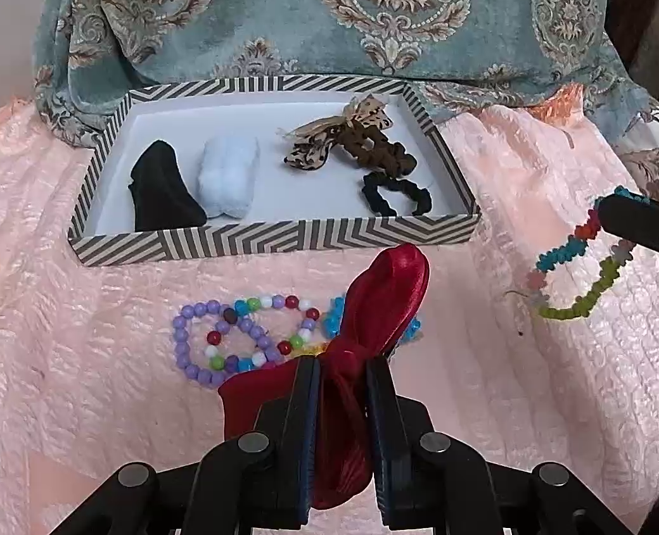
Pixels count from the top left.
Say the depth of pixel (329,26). 0.414m.
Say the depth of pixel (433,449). 0.073m.
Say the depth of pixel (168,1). 0.369m.
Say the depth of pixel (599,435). 0.211m.
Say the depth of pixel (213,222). 0.307m.
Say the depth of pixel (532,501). 0.058m.
